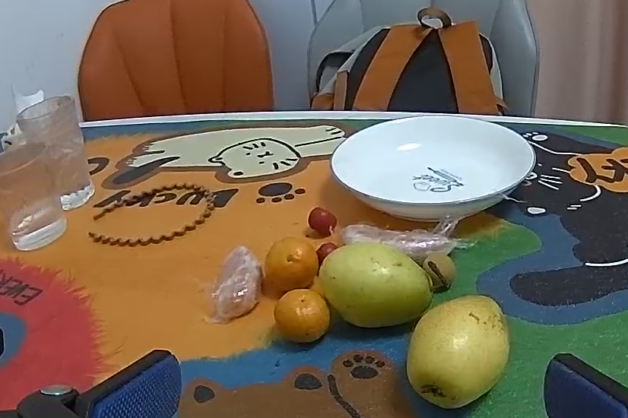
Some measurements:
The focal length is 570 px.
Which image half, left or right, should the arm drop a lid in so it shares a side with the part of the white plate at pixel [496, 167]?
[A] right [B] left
[A] right
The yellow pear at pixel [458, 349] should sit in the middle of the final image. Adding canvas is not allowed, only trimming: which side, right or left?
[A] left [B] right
[A] left
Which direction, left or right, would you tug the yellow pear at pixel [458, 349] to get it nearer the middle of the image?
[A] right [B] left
[B] left
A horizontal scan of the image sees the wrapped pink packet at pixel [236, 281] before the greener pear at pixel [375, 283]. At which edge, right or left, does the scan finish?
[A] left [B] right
[B] right
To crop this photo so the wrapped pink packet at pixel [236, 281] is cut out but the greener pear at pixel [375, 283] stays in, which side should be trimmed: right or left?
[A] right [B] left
[B] left
